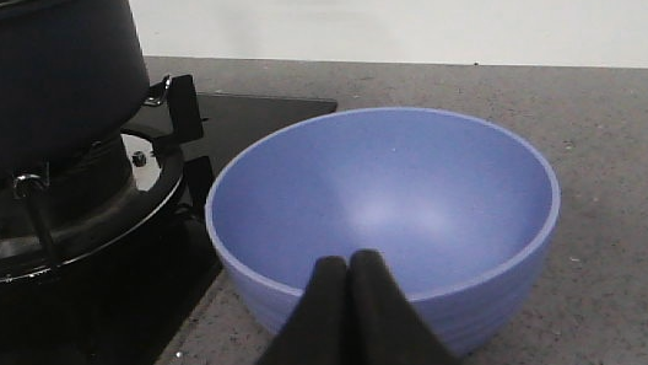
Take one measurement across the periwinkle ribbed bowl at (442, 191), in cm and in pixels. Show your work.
Physical size: about 13.7 cm
Edge pixels: (208, 202), (546, 244)
Apparent size = sqrt((546 - 208)^2 + (244 - 202)^2) = 341 px
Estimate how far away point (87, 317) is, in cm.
30.2
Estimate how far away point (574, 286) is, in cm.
29.6
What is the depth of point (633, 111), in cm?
45.1
